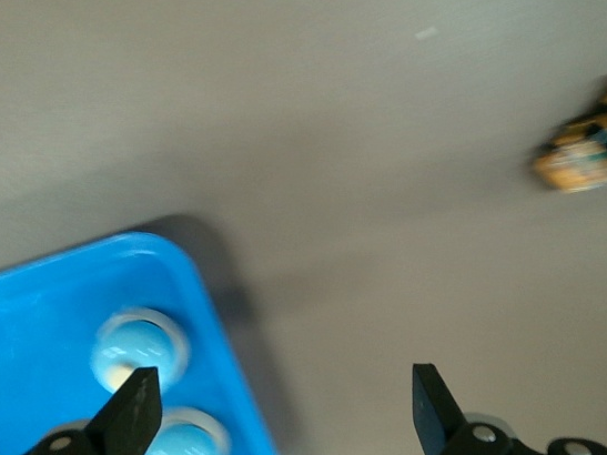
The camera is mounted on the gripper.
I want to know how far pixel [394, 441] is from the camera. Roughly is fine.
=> Maybe 14 in.
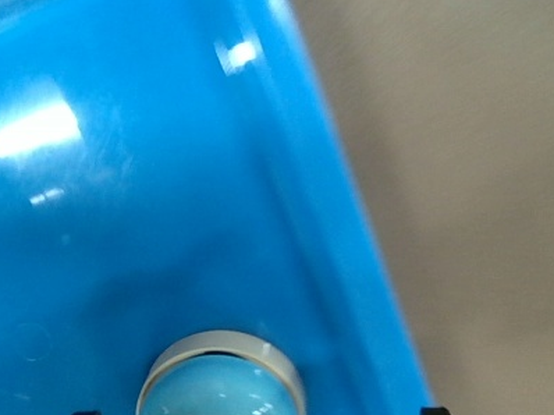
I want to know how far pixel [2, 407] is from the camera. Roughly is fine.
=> Maybe 9 in.
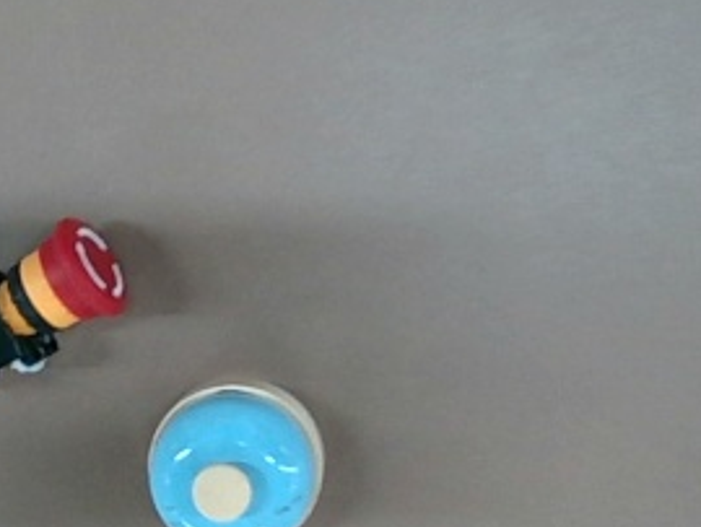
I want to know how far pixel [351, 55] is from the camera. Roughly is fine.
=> Maybe 14 in.
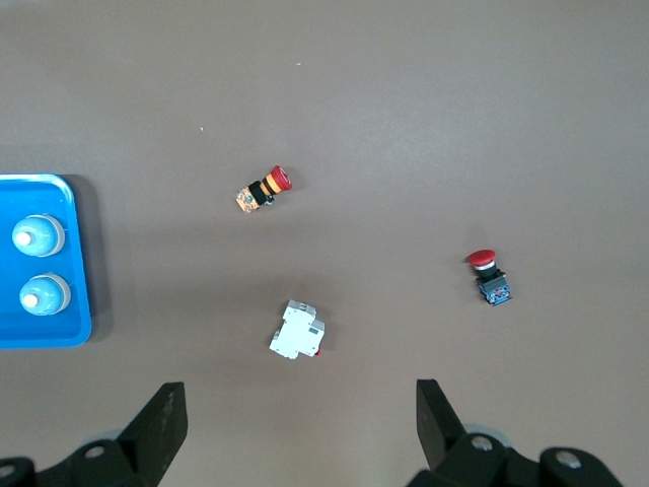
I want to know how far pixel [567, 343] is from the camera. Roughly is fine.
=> Maybe 24 in.
